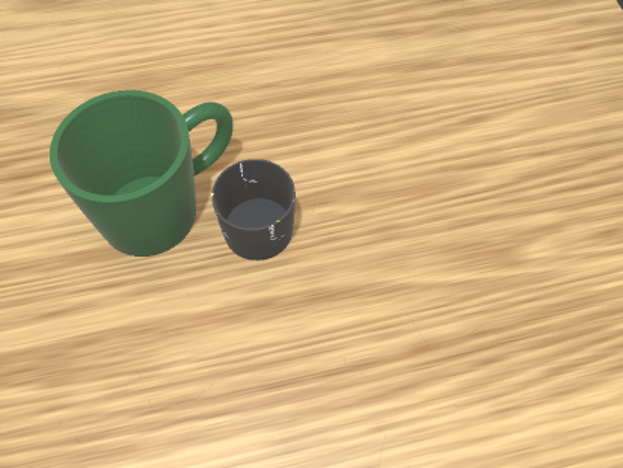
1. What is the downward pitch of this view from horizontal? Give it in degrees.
62
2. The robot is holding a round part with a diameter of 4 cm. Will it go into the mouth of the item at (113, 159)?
yes
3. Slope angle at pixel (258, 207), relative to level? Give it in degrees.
1
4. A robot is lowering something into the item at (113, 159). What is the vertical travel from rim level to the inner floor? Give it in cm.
7
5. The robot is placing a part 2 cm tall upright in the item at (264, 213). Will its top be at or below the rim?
yes
